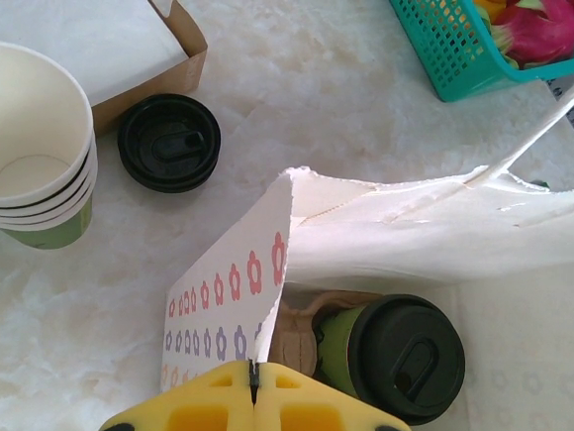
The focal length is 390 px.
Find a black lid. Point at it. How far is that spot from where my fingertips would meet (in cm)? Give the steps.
Where the fingertips would meet: at (255, 383), depth ≈ 9.4 cm
Black lid: at (169, 136), depth ≈ 36.1 cm
Forward = object depth − fingertip depth = 36.1 − 9.4 = 26.7 cm
Right of the fingertips ≈ -7.7 cm
Down from the fingertips ≈ -13.1 cm
Total distance = √(forward² + right² + down²) = √(26.7² + (-7.7)² + (-13.1)²) = 30.7 cm
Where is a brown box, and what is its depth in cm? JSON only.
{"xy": [180, 79], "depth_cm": 36.5}
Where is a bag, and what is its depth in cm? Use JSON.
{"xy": [479, 242], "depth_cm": 20.5}
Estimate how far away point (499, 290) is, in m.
0.259
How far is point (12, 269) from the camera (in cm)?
31.3
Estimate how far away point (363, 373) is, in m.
0.257
